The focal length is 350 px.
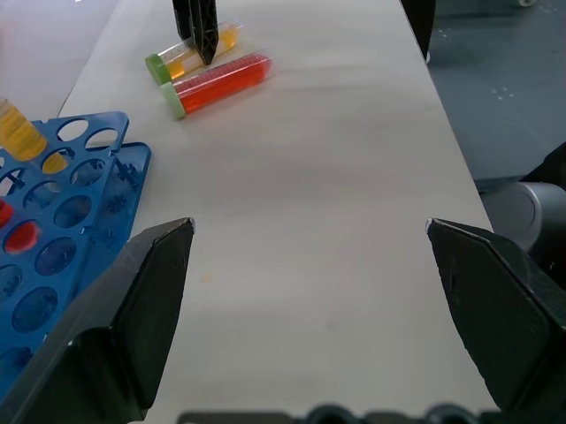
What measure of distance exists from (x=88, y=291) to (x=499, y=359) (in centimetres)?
8.1

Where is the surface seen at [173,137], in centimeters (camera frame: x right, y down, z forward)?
(-10.2, -7.1, 32.8)

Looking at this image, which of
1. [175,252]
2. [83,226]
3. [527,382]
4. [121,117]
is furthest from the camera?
[121,117]

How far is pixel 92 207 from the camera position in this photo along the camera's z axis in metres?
0.234

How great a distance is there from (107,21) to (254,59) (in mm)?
301

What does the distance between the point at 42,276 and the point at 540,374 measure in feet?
0.793

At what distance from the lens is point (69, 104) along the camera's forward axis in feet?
1.279

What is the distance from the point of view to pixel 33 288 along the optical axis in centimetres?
20.6

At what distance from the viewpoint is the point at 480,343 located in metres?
0.077

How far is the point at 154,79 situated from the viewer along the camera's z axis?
1.270ft

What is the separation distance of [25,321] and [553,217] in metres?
0.420

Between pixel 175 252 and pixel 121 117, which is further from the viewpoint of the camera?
pixel 121 117

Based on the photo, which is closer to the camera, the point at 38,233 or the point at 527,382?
the point at 527,382

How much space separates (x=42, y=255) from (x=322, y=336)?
0.183 meters

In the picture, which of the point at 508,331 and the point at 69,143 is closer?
the point at 508,331

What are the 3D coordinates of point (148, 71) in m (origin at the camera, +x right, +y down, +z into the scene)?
(-0.154, -0.163, 0.399)

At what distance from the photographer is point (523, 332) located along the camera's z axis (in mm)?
63

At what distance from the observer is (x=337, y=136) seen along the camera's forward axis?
296 millimetres

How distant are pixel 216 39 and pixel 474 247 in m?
0.363

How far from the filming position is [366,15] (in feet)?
1.310

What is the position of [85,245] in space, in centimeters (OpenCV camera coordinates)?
(-12.4, 2.0, 22.0)

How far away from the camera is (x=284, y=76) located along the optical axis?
35.3 cm

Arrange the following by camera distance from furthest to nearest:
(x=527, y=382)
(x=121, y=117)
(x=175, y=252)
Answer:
(x=121, y=117) → (x=175, y=252) → (x=527, y=382)
